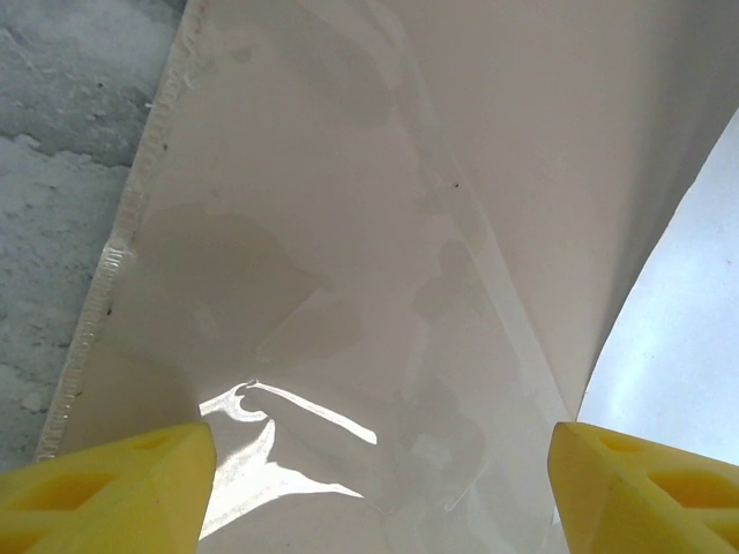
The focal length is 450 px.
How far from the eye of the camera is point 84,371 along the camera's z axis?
0.085 metres

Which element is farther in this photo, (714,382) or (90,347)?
(714,382)

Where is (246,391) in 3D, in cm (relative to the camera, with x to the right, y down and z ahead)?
(-2.9, 2.6, 10.4)

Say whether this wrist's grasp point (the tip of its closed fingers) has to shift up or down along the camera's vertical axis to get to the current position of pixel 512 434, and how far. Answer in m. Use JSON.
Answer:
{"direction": "down", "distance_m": 0.021}

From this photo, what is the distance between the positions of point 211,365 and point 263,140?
49mm

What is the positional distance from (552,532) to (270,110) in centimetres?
20.0

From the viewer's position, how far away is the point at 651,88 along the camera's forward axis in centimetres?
15.4

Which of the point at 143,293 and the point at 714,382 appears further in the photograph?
the point at 714,382

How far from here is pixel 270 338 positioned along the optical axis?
10.4 centimetres

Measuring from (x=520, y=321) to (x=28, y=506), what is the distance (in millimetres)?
129

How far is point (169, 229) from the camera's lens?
0.087 m

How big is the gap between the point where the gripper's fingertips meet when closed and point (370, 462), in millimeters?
40

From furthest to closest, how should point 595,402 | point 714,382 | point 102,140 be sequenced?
1. point 714,382
2. point 595,402
3. point 102,140

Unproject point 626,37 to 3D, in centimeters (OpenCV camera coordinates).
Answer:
(7.9, -7.6, 14.1)

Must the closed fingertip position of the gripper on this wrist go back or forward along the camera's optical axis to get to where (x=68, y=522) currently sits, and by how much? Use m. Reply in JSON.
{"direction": "back", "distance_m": 0.036}

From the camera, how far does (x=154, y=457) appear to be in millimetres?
73

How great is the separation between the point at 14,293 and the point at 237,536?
7.6 cm

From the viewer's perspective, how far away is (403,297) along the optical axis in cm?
12.0

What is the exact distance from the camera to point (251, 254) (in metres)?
0.097

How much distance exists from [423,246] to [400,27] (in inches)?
2.05

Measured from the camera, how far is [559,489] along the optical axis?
0.088 m

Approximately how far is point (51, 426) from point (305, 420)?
53mm

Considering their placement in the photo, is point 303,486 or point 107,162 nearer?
point 107,162

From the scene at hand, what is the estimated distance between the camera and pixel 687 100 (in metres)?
0.166

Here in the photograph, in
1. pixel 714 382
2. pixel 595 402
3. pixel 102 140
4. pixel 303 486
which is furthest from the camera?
pixel 714 382

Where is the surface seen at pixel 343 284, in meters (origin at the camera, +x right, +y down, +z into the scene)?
(-0.008, 0.002, 0.110)

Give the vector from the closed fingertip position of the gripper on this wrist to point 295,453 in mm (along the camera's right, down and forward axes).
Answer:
(-22, 9, 22)
